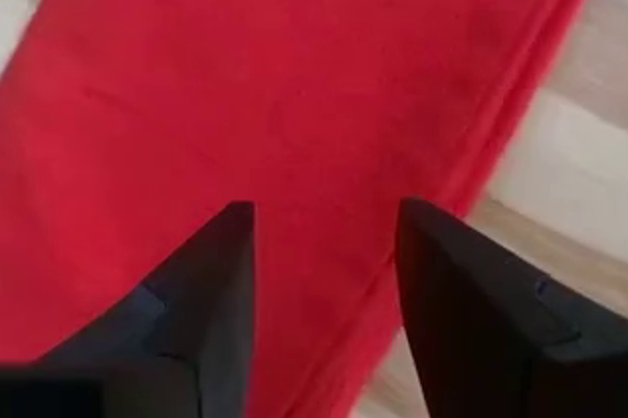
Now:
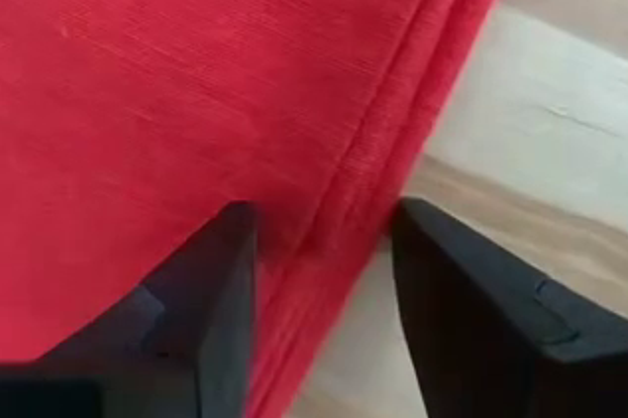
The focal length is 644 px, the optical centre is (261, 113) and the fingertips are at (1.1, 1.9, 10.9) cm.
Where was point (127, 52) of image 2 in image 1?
[290, 99]
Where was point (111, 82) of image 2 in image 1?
[275, 119]
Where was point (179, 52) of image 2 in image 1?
[327, 102]
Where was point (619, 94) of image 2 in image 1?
out of view
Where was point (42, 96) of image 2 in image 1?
[222, 125]
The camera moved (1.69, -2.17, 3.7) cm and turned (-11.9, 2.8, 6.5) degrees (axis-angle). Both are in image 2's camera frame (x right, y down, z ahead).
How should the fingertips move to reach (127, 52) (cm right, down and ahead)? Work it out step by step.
Match in image 1: (290, 99)
Lens distortion: small
Without the rotation = (290, 99) rotated by (11.9, -2.8, -6.5) degrees = (249, -39)
Disparity in x = 249 - 127 = 122 px
Pixels from centre = 249 - 261 = -12 px
Depth = (focal length · move right - pixels from centre · move ahead) / disparity = (644 · 1.69 - (-12) · 3.7) / 122 = (1088.36 - (-44.4)) / 122 = 1132.76 / 122 = 9.3 cm
Right of the camera = (x - centre x) · depth / focal length = (127 - 261) · 9.3 / 644 = -1.9 cm
Down from the camera = (y - centre y) · depth / focal length = (52 - 113) · 9.3 / 644 = -0.9 cm
From the fingertips = (right, down, depth) - fingertips = (-1.9, -0.9, 9.3) - (1.1, 1.9, 10.9) = (-3.0, -2.8, -1.6) cm
Between the fingers? no
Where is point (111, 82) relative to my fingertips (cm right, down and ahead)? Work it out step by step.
Match in image 1: (275, 119)
Lens distortion: small
Without the rotation = (275, 119) rotated by (11.9, -2.8, -6.5) degrees = (236, -16)
Disparity in x = 236 - 111 = 125 px
Pixels from centre = 236 - 261 = -25 px
Depth = (focal length · move right - pixels from centre · move ahead) / disparity = (644 · 1.69 - (-25) · 3.7) / 125 = (1088.36 - (-92.5)) / 125 = 1180.86 / 125 = 9.4 cm
Right of the camera = (x - centre x) · depth / focal length = (111 - 261) · 9.4 / 644 = -2.2 cm
Down from the camera = (y - centre y) · depth / focal length = (82 - 113) · 9.4 / 644 = -0.5 cm
From the fingertips = (right, down, depth) - fingertips = (-2.2, -0.5, 9.4) - (1.1, 1.9, 10.9) = (-3.3, -2.4, -1.5) cm
Between the fingers? no
